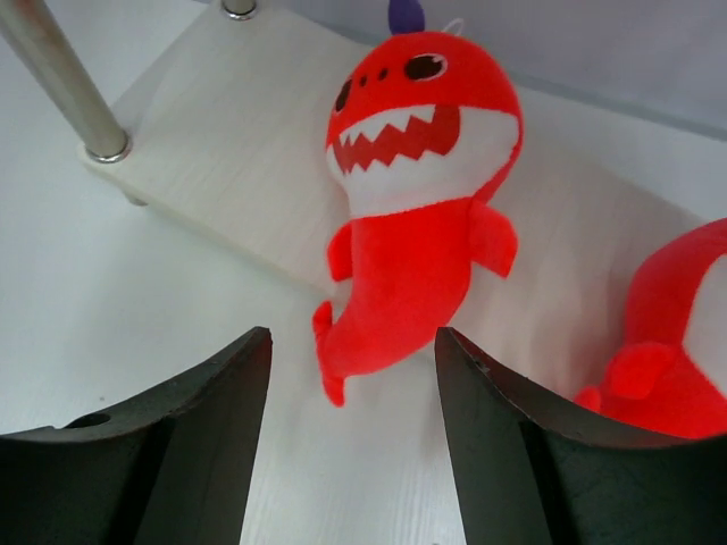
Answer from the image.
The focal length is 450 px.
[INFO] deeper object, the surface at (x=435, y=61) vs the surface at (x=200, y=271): the surface at (x=200, y=271)
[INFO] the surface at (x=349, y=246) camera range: 284 millimeters
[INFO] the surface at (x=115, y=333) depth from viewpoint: 325 millimeters
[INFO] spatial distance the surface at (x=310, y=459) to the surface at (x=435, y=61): 265 millimeters
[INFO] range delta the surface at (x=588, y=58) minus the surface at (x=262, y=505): 145 millimeters
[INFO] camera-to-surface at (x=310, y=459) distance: 312 millimeters
